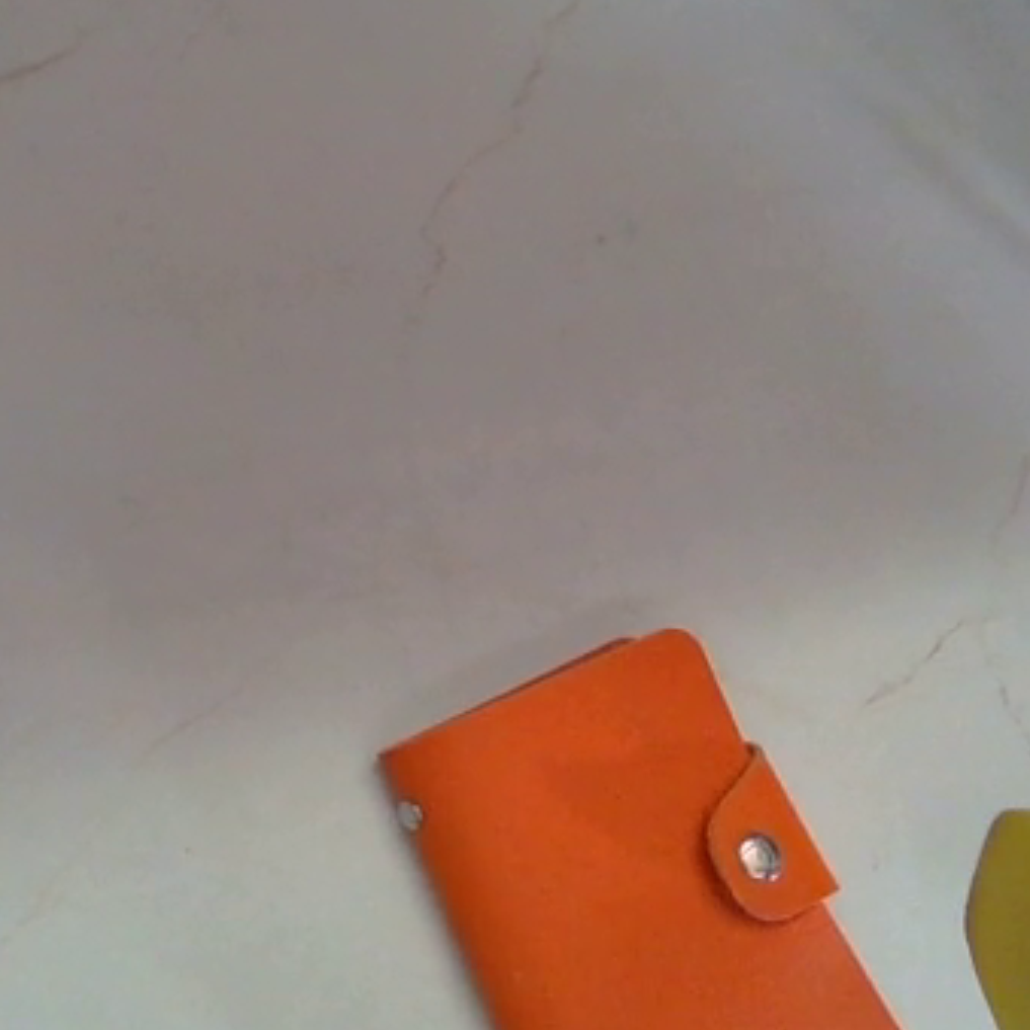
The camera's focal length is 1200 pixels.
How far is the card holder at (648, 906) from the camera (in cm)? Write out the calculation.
Physical size: about 7.9 cm
Opposite edges: (481, 998), (816, 845)
Size in the image = sqrt((816 - 481)^2 + (998 - 845)^2) = 368 px
Depth = focal length * physical size / size in the image = 1200 * 7.9 / 368 = 25.8 cm
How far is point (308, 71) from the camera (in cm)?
31.0
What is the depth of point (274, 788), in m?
0.258
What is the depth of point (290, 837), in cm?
25.5
